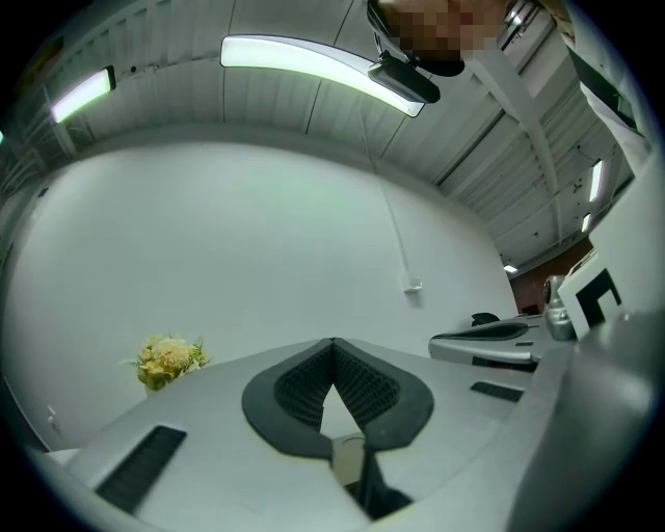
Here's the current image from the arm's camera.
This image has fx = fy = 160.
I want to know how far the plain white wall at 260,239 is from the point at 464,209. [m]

The distance is about 2.292m.

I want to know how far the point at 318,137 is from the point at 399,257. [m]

The distance is about 1.184m.

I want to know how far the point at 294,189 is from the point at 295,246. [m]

The distance is about 0.343m.

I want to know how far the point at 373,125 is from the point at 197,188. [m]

The distance is about 1.356m.

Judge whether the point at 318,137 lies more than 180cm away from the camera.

No

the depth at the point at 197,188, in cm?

The depth is 57.4cm.

